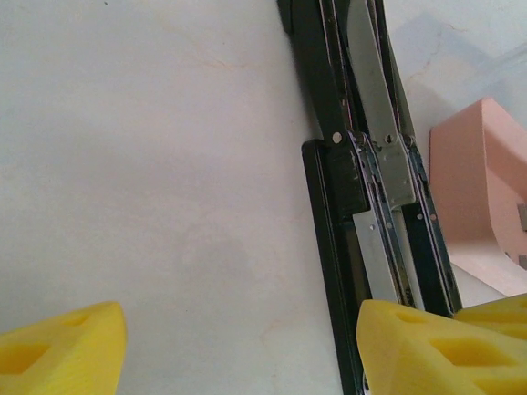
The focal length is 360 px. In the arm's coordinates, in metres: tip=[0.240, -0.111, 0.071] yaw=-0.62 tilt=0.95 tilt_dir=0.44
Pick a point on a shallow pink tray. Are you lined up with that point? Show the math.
Shallow pink tray: pixel (477, 147)
Where the gripper would land if lowered straight down: (157, 318)
Gap right in the image ≈ 0.206 m
Gap up in the image ≈ 0.106 m
Image right, in the arm's axes = (cos(yaw), sin(yaw)) = (cos(-0.62), sin(-0.62)) = (0.814, -0.581)
Image up, in the arm's axes = (-sin(yaw), cos(yaw)) = (0.581, 0.814)
Move = gap right × image right + gap up × image up = 0.206 × (0.814, -0.581) + 0.106 × (0.581, 0.814) = (0.229, -0.033) m
New position = tip + move = (0.240, -0.111) + (0.229, -0.033) = (0.469, -0.144) m
Distance to move = √(0.229² + (-0.033)²) = 0.231 m
Lined up (within 0.02 m)? 0.231 ≥ 0.02, so no
